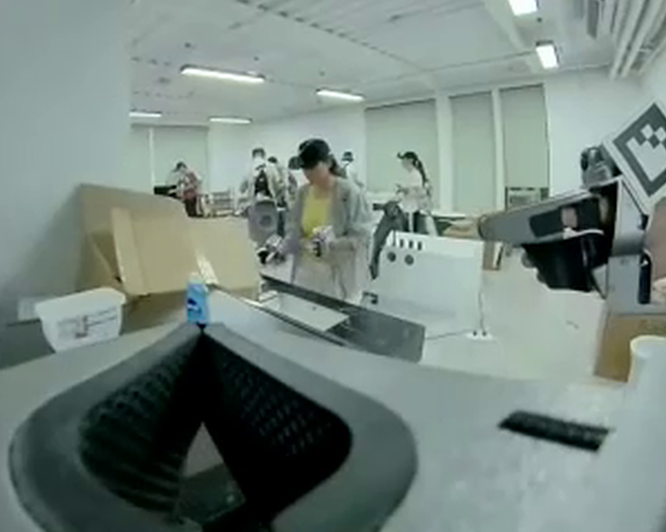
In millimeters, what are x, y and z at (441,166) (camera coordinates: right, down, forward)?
(1883, -1570, 5839)

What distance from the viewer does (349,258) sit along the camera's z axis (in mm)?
1837

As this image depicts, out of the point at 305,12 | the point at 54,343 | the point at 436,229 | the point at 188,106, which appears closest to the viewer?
the point at 54,343

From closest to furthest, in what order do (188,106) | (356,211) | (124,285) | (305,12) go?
1. (124,285)
2. (356,211)
3. (305,12)
4. (188,106)

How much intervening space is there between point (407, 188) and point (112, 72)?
155.56 inches

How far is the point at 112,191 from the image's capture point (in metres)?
1.215

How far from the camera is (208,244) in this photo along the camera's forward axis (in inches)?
42.30

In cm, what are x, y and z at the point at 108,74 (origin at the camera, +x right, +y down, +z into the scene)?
(-95.2, -82.6, 108.8)

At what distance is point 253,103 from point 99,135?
13.673ft

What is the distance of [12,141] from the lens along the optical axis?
0.826 meters

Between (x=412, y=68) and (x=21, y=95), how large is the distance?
4952 mm

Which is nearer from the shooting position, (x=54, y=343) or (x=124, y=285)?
(x=54, y=343)

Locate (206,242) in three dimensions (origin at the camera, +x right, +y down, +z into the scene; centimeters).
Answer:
(-40.4, -6.5, 106.7)

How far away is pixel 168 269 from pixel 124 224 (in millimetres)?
186

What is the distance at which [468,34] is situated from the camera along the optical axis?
3343 mm

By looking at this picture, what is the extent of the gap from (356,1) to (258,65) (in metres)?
1.820

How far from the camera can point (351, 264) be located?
6.068 feet

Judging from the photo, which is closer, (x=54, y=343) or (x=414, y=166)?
(x=54, y=343)

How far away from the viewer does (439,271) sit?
3.637 m

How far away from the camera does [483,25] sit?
3.080m

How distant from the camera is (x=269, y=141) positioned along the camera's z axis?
18.385ft

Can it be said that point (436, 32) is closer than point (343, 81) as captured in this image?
Yes

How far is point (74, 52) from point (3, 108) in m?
0.408
